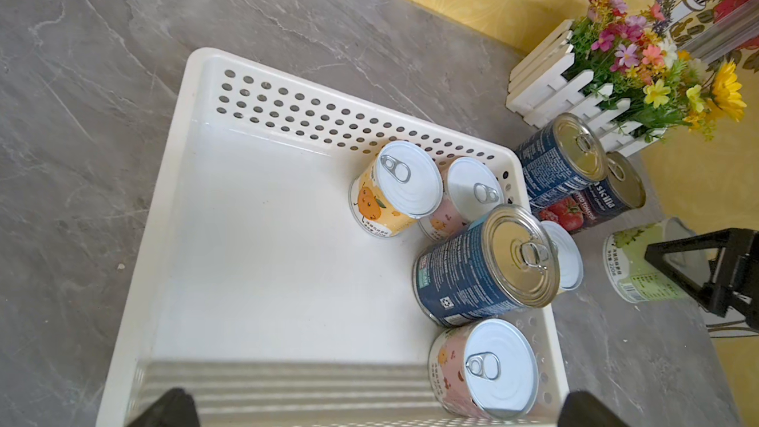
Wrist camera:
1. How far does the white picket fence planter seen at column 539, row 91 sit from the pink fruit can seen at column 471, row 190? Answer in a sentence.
The distance from the pink fruit can seen at column 471, row 190 to the white picket fence planter seen at column 539, row 91 is 0.266m.
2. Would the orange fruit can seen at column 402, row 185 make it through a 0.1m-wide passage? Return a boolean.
true
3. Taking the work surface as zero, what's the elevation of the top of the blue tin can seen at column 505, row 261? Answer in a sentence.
The top of the blue tin can seen at column 505, row 261 is 0.112m above the work surface.
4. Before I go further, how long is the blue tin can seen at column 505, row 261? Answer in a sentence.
The object referred to as the blue tin can seen at column 505, row 261 is roughly 0.135m long.
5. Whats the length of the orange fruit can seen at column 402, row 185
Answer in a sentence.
Judging from the image, the orange fruit can seen at column 402, row 185 is about 0.096m long.
